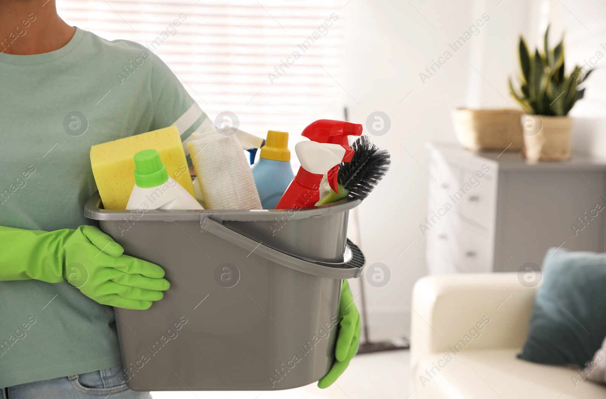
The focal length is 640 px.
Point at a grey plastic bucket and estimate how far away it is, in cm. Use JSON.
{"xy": [235, 296], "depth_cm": 79.3}
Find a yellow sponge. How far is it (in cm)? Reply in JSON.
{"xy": [123, 163], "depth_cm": 80.2}
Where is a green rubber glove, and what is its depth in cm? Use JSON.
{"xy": [344, 337], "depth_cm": 89.1}
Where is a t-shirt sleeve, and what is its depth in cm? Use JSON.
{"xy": [174, 103], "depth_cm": 97.5}
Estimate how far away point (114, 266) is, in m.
0.776
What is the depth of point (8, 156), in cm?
86.6
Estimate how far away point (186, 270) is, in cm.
78.4
